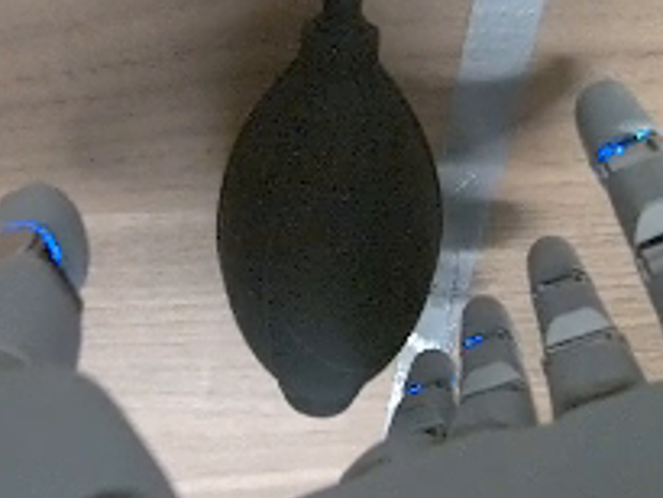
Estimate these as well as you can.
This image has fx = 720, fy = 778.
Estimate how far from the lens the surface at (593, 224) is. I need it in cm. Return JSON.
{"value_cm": 22.1}
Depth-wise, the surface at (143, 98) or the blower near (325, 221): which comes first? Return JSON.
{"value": "blower near (325, 221)"}
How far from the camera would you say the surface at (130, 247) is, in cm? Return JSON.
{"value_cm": 19.4}
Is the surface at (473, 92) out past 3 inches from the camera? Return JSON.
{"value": true}
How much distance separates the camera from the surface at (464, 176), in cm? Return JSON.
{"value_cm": 20.2}
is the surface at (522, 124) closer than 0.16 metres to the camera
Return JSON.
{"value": false}
